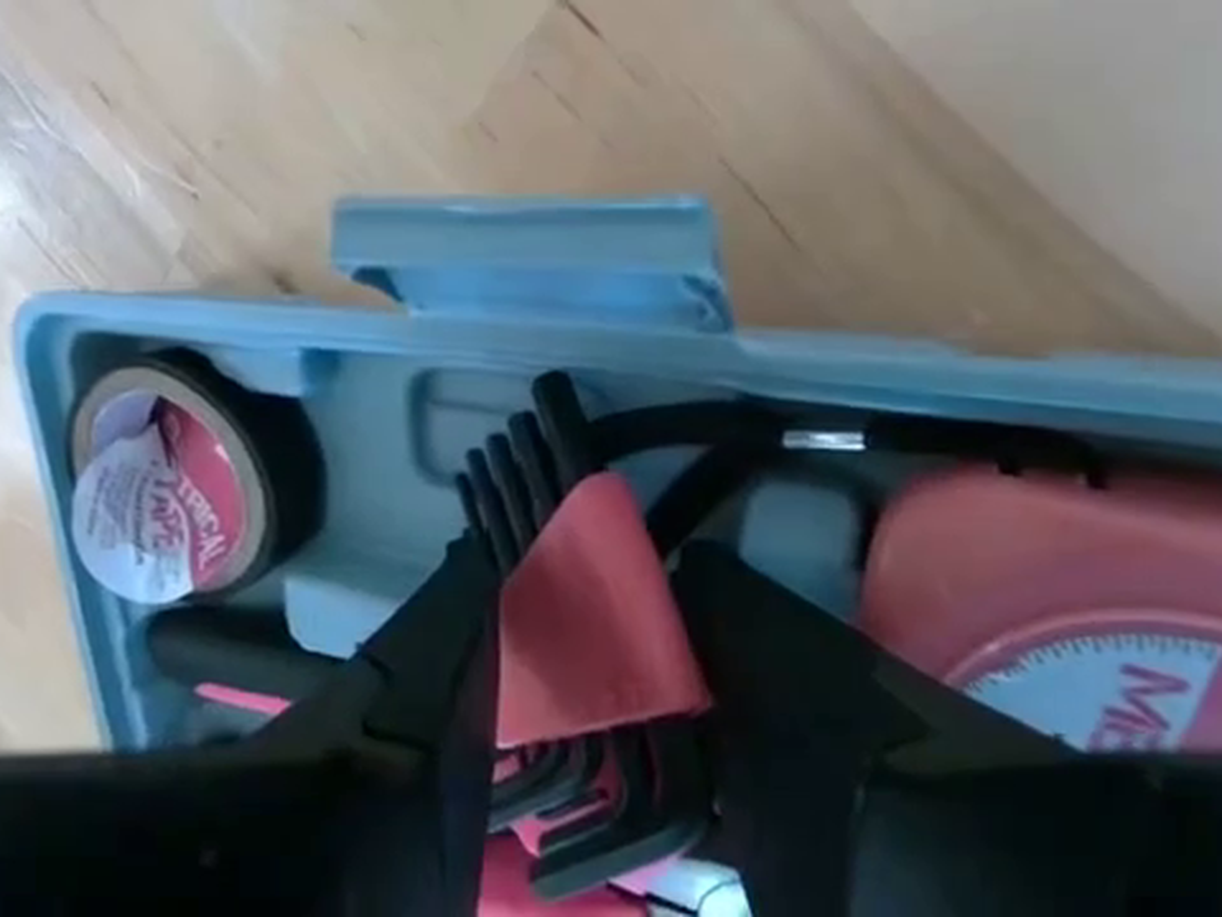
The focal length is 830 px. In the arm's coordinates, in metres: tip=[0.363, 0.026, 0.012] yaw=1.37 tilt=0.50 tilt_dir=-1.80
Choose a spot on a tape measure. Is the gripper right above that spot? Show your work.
Tape measure: pixel (1121, 610)
Where the gripper would land: (602, 600)
Gap right in the picture ~ 0.054 m
Gap up in the picture ~ 0.015 m
Picture right, in the arm's axes = (cos(yaw), sin(yaw)) = (cos(1.37), sin(1.37)) = (0.199, 0.980)
Picture up, in the arm's axes = (-sin(yaw), cos(yaw)) = (-0.980, 0.199)
Move = gap right * picture right + gap up * picture up = 0.054 * (0.199, 0.980) + 0.015 * (-0.980, 0.199) = (-0.004, 0.056) m
New position = tip + move = (0.363, 0.026) + (-0.004, 0.056) = (0.359, 0.082) m
Distance to move = sqrt((-0.004)**2 + 0.056**2) = 0.056 m
Lined up (within 0.02 m)? 0.056 >= 0.02, so no
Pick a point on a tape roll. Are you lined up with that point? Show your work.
Tape roll: pixel (199, 492)
Where the gripper would land: (602, 600)
Gap right in the picture ~ -0.067 m
Gap up in the picture ~ 0.004 m
Picture right, in the arm's axes = (cos(yaw), sin(yaw)) = (cos(1.37), sin(1.37)) = (0.199, 0.980)
Picture up, in the arm's axes = (-sin(yaw), cos(yaw)) = (-0.980, 0.199)
Move = gap right * picture right + gap up * picture up = -0.067 * (0.199, 0.980) + 0.004 * (-0.980, 0.199) = (-0.017, -0.065) m
New position = tip + move = (0.363, 0.026) + (-0.017, -0.065) = (0.346, -0.039) m
Distance to move = sqrt((-0.017)**2 + (-0.065)**2) = 0.067 m
Lined up (within 0.02 m)? 0.067 >= 0.02, so no
